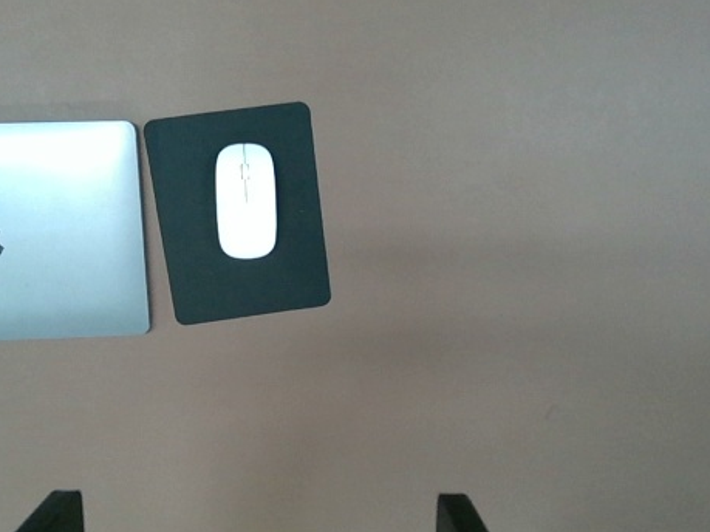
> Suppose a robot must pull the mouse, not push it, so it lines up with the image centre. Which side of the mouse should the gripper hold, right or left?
right
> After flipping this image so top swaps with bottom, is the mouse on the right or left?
left
